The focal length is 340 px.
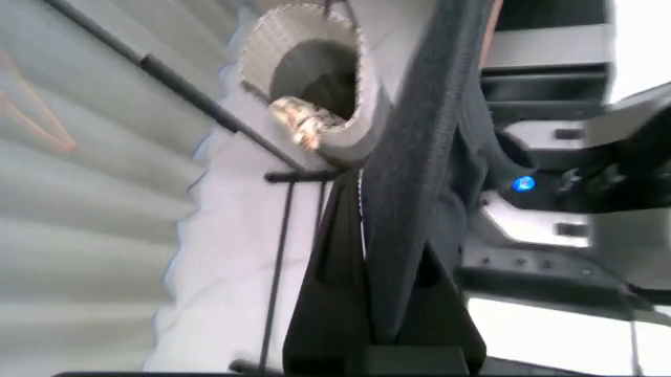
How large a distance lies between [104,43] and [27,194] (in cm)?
56.8

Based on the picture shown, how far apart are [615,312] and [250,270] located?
3.923ft

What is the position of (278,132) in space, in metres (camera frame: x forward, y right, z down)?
(1.489, -0.238, -0.255)

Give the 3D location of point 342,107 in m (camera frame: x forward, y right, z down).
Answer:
(1.345, 0.037, -0.330)

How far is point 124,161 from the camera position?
125.7 cm

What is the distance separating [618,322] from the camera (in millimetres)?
297

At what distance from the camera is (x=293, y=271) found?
124.8 centimetres

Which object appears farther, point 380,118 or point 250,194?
point 250,194

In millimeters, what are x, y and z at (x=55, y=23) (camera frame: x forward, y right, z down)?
(1042, -859, -519)

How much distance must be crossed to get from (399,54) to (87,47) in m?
1.108

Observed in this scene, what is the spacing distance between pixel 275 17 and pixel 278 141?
1.741 ft

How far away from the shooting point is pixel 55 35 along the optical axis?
1047 millimetres

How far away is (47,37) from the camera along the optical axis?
1.036 m

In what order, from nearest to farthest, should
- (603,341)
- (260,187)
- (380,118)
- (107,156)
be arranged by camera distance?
(603,341) < (380,118) < (107,156) < (260,187)

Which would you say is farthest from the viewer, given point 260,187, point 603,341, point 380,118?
point 260,187

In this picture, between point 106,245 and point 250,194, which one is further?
point 250,194

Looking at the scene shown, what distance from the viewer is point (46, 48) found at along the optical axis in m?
1.039

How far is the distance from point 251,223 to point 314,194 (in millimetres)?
301

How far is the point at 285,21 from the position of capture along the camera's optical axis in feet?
3.537

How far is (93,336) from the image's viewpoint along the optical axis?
3.891ft

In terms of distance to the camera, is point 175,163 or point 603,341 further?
point 175,163

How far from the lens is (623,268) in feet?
1.068

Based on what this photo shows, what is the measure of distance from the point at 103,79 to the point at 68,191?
407mm
